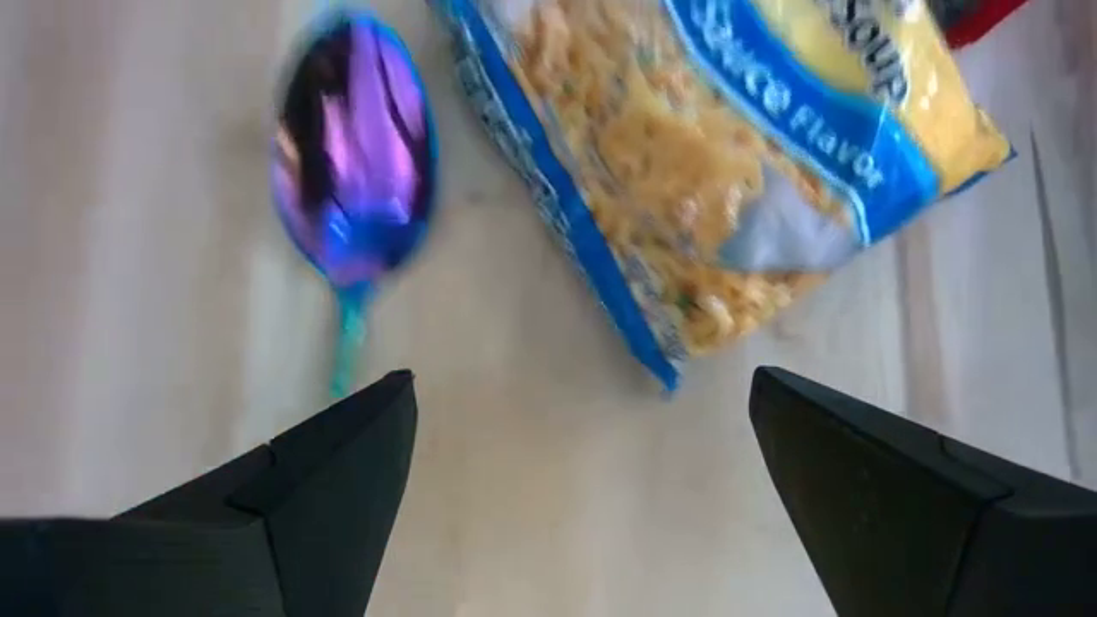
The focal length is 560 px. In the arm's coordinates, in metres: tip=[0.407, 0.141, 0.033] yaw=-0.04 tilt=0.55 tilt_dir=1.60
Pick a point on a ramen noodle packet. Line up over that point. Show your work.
Ramen noodle packet: at (732, 134)
Going straight down, the gripper lands at: (593, 404)
Offset right in the image ≈ 0.031 m
Offset up in the image ≈ 0.059 m
Image right, in the arm's axes = (cos(yaw), sin(yaw)) = (cos(-0.04), sin(-0.04)) = (0.999, -0.040)
Image up, in the arm's axes = (-sin(yaw), cos(yaw)) = (0.040, 0.999)
Move = offset right × image right + offset up × image up = 0.031 × (0.999, -0.040) + 0.059 × (0.040, 0.999) = (0.033, 0.058) m
New position = tip + move = (0.407, 0.141) + (0.033, 0.058) = (0.440, 0.199) m
Length of the move = √(0.033² + 0.058²) = 0.067 m
Already lined up (within 0.02 m)? 0.067 ≥ 0.02, so no
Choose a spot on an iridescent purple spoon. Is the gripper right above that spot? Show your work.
Iridescent purple spoon: at (355, 144)
Going straight down, the gripper lands at: (593, 404)
Offset right in the image ≈ -0.056 m
Offset up in the image ≈ 0.060 m
Image right, in the arm's axes = (cos(yaw), sin(yaw)) = (cos(-0.04), sin(-0.04)) = (0.999, -0.040)
Image up, in the arm's axes = (-sin(yaw), cos(yaw)) = (0.040, 0.999)
Move = offset right × image right + offset up × image up = -0.056 × (0.999, -0.040) + 0.060 × (0.040, 0.999) = (-0.054, 0.062) m
New position = tip + move = (0.407, 0.141) + (-0.054, 0.062) = (0.353, 0.203) m
Length of the move = √((-0.054)² + 0.062²) = 0.082 m
Lined up (within 0.02 m)? 0.082 ≥ 0.02, so no
